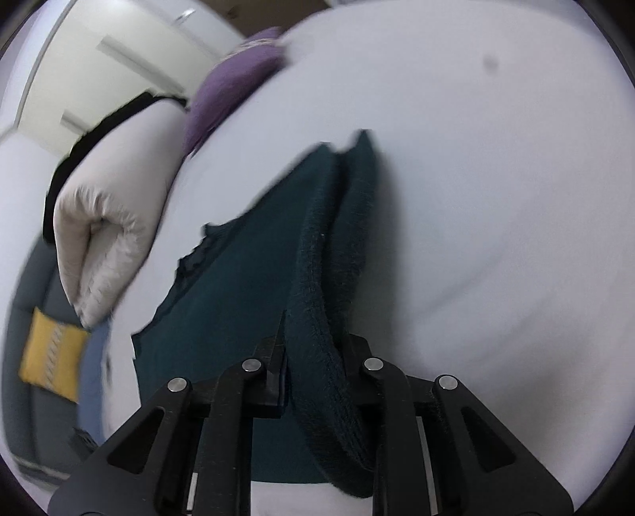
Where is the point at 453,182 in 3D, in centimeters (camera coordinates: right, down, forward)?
(10.4, -5.5, 16.0)

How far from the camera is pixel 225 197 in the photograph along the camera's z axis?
373 mm

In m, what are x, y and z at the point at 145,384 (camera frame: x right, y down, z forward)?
(-0.297, 0.224, 0.317)

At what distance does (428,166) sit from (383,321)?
0.412ft

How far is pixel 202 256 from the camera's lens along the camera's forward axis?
331 millimetres

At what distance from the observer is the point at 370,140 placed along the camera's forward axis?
8.31 inches

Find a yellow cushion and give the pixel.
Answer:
[52, 353]

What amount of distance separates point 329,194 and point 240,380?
5.50 inches

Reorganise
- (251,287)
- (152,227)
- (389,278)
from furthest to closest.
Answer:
(152,227)
(251,287)
(389,278)

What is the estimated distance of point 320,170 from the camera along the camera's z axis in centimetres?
23.5

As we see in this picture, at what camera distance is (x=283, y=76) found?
486 millimetres

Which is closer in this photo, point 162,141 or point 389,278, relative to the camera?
point 389,278

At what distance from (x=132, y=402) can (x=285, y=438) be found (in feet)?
1.575

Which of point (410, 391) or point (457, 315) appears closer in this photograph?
point (410, 391)

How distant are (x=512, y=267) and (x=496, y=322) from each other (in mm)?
36

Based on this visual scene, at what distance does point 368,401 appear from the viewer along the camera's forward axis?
0.067 meters

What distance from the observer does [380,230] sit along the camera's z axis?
0.624ft

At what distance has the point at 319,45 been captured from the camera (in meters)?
0.453
